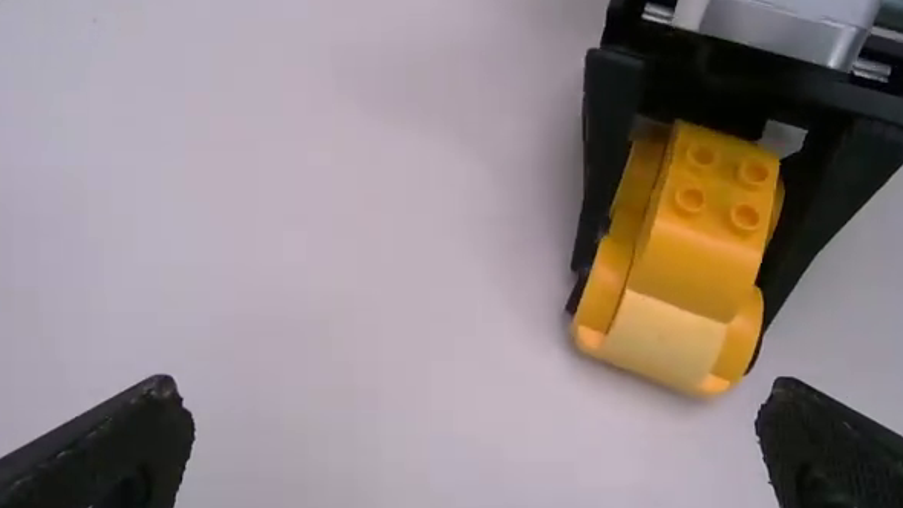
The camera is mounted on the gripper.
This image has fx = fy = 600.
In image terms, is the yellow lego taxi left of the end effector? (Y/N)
N
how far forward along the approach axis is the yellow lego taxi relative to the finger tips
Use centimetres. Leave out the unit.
8.7
